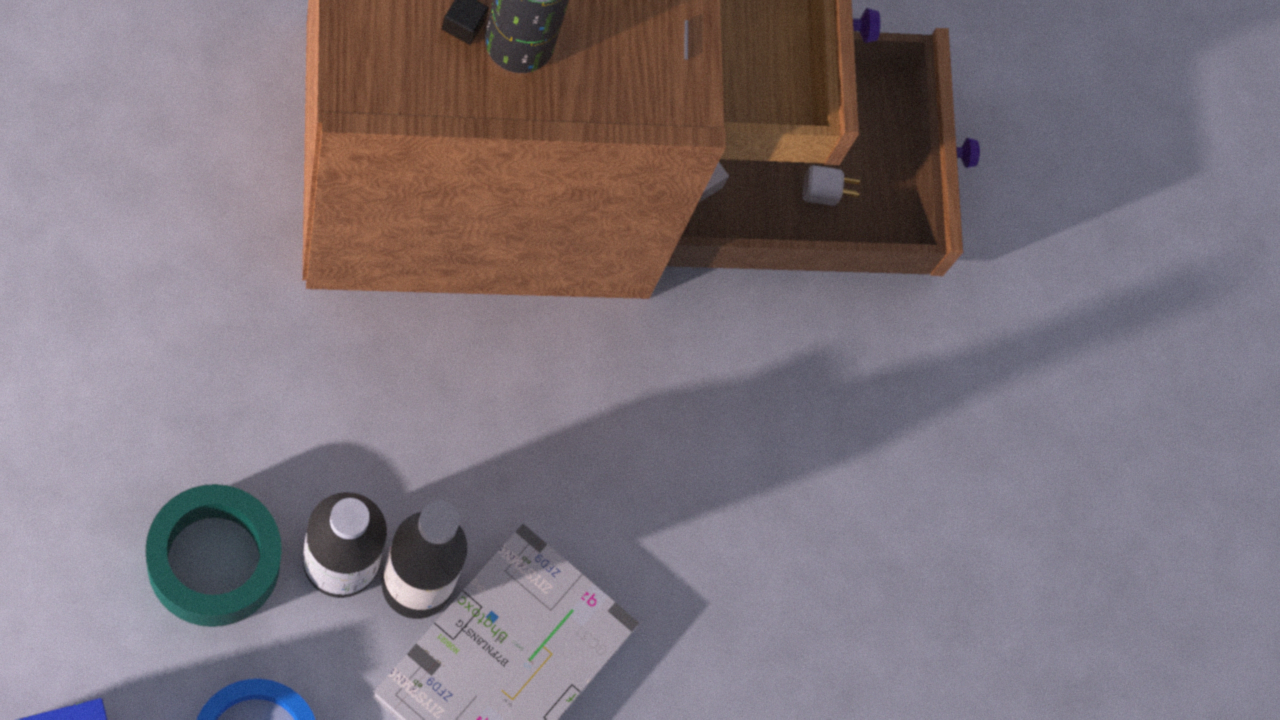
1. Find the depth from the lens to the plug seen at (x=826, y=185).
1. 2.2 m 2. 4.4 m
1
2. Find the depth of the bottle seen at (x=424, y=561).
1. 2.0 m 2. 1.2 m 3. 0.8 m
1
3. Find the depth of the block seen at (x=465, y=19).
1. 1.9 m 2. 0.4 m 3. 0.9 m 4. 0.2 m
1
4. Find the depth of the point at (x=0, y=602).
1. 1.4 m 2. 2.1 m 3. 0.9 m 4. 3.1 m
2
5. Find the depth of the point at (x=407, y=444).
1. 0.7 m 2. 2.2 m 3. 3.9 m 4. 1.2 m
2
